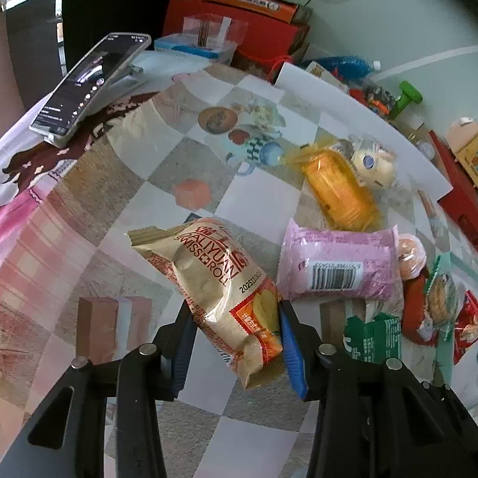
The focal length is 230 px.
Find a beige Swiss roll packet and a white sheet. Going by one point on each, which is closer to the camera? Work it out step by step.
Beige Swiss roll packet: at (213, 289), depth: about 10.2 cm
White sheet: at (349, 104), depth: about 29.7 cm
Comparison: 10.2 < 29.7
Closer to the camera: beige Swiss roll packet
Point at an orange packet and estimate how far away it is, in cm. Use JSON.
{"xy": [341, 190], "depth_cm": 17.8}
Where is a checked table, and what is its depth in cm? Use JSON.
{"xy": [159, 183], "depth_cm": 17.6}
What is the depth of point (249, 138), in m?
0.223
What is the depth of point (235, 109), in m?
0.238
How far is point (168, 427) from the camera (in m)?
0.112
